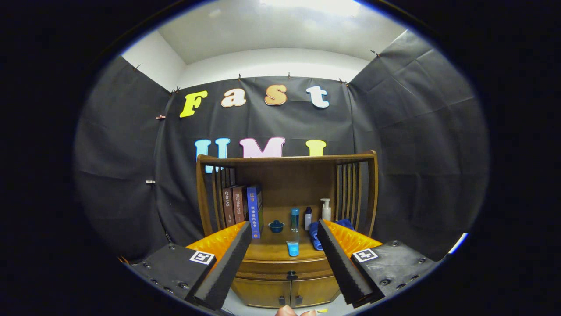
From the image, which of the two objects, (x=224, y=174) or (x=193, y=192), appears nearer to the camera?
(x=224, y=174)

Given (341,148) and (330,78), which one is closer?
(341,148)

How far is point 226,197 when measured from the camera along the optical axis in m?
0.523

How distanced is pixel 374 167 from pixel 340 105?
1085 millimetres

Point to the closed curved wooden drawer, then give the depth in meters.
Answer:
(280, 267), 0.351 meters

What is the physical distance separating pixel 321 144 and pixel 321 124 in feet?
0.694

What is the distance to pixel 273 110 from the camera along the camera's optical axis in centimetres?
113.7

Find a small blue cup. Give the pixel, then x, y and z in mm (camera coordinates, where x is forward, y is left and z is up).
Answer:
(292,248), at (438, -33, -355)

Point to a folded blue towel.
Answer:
[314, 235]

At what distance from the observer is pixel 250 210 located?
54.6cm

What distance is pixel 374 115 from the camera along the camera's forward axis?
0.972 meters

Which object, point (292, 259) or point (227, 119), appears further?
point (227, 119)

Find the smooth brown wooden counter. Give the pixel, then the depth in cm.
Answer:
(271, 248), 46.0 cm

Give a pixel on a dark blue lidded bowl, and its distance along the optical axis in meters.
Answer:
(276, 226), 0.602 meters

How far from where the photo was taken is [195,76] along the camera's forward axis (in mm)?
1224

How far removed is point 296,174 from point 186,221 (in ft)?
3.437

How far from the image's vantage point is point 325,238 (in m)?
0.110

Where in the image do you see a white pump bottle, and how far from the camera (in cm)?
(325, 209), 63.1 cm

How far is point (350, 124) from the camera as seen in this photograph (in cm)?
117.3

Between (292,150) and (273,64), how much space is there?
1288 millimetres

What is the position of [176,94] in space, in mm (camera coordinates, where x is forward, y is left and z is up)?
(1100, 1230, 908)

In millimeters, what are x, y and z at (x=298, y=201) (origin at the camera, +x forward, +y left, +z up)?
(719, -77, -222)

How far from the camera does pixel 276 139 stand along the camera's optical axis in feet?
3.523
